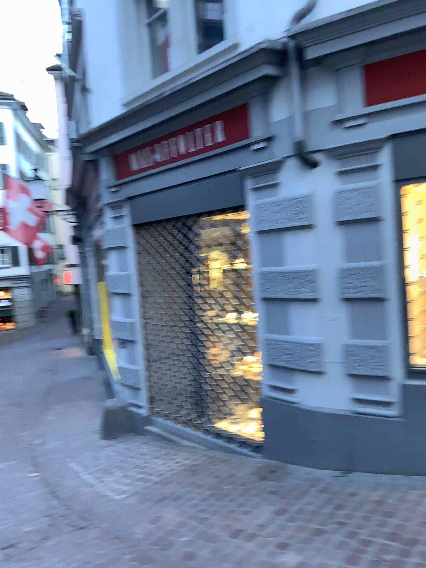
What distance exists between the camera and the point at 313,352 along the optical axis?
357 cm

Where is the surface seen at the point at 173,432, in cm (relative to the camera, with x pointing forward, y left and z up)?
(484, 40, -159)

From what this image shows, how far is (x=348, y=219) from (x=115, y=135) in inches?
105

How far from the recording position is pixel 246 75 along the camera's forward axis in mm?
3482

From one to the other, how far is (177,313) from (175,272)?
0.40 m

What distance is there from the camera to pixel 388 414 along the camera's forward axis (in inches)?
129

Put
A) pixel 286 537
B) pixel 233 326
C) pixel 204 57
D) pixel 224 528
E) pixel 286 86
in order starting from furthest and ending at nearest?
pixel 233 326, pixel 204 57, pixel 286 86, pixel 224 528, pixel 286 537

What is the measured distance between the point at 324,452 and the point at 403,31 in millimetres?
2895

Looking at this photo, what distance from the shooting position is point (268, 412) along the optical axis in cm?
388

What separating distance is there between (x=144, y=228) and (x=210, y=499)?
8.59 feet

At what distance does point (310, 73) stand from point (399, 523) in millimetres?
2913

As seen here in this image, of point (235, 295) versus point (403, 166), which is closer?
point (403, 166)

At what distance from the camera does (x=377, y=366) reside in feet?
10.9

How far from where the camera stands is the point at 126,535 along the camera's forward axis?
10.0ft

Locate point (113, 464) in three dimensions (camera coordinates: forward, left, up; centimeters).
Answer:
(436, 91, -171)

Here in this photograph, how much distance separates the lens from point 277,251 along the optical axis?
12.1ft

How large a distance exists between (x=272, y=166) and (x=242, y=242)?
80 cm

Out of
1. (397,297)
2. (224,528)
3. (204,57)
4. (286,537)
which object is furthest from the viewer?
(204,57)

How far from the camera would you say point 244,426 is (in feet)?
14.3

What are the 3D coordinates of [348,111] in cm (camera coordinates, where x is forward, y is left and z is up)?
(321, -93, 113)

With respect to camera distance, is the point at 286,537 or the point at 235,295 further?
the point at 235,295

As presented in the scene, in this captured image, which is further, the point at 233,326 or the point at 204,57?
the point at 233,326

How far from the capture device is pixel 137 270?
4895mm
